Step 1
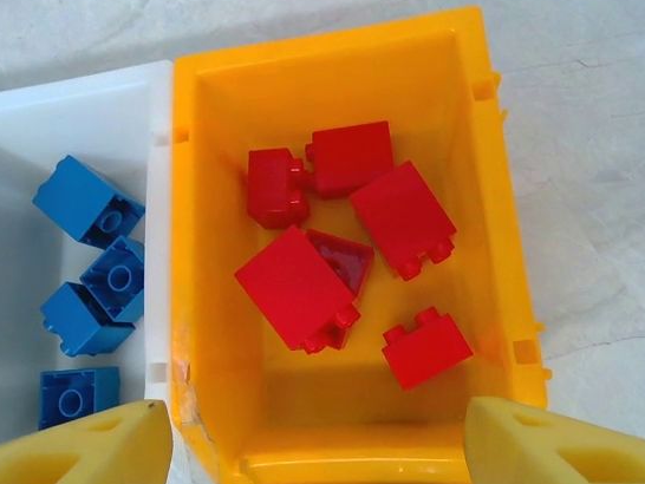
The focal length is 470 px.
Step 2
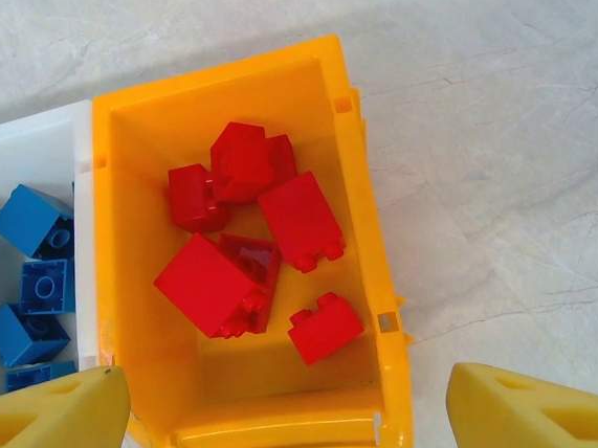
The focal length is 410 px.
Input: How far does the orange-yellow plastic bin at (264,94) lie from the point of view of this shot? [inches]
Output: Roughly 7.6 inches.
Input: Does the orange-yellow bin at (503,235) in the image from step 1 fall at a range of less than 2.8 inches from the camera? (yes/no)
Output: no
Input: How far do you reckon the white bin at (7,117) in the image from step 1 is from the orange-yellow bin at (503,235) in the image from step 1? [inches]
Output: Around 8.5 inches.
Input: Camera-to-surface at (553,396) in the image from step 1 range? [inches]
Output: About 8.2 inches from the camera.
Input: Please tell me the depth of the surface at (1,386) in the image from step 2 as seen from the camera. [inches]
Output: Looks like 9.0 inches.
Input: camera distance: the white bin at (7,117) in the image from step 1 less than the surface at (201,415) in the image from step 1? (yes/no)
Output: no
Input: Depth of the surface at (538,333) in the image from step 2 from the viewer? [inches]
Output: Close to 8.2 inches.
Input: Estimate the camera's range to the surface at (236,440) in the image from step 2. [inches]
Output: That's 7.1 inches.
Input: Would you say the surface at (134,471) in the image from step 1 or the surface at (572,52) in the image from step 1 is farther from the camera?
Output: The surface at (572,52) in the image from step 1 lies farther out.
